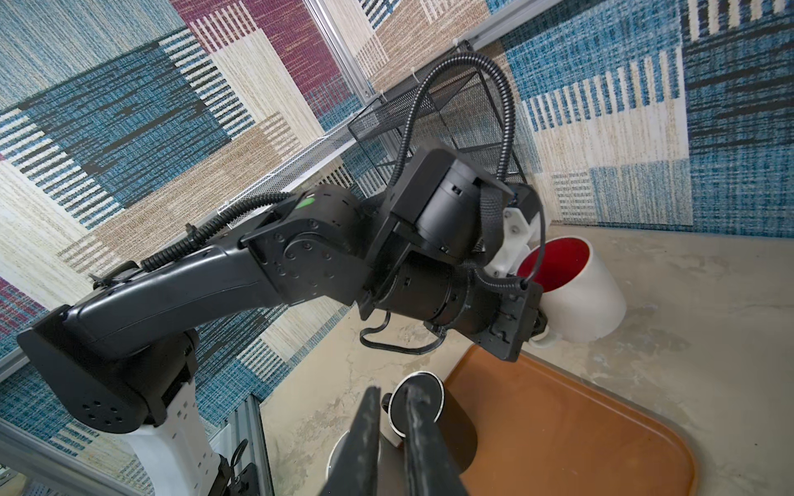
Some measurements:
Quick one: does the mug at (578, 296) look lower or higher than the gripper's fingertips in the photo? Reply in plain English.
In the photo, the mug at (578, 296) appears higher than the gripper's fingertips.
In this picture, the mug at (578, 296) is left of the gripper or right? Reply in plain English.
I'd say right.
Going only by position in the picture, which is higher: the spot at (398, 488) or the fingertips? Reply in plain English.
The fingertips are higher in the picture.
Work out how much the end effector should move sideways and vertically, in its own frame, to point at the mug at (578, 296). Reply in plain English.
The gripper should go 18.6 centimetres to the right and 7.9 centimetres down.
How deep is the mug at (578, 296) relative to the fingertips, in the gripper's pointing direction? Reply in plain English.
Approximately 16.1 centimetres.
